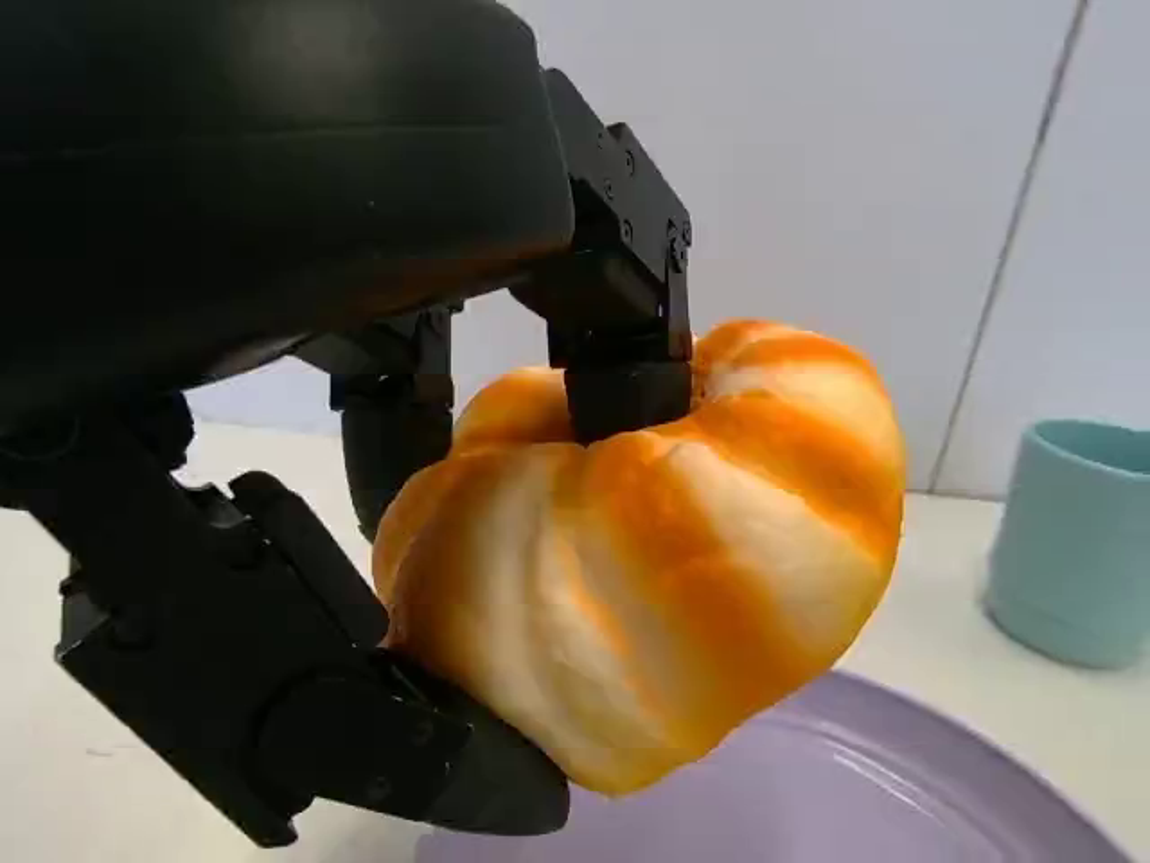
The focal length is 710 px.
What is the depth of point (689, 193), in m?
0.435
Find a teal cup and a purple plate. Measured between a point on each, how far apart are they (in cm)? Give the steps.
Teal cup: pixel (1068, 592), depth ~ 33.0 cm
Purple plate: pixel (849, 772), depth ~ 24.3 cm
Difference in the image plane ~ 14.3 cm
Depth difference = 33.0 - 24.3 = 8.7 cm
Total distance = sqrt(difference in the image plane**2 + depth difference**2) = sqrt(14.3**2 + 8.7**2) = 16.7 cm
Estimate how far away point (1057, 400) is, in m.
0.475
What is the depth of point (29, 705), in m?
0.259
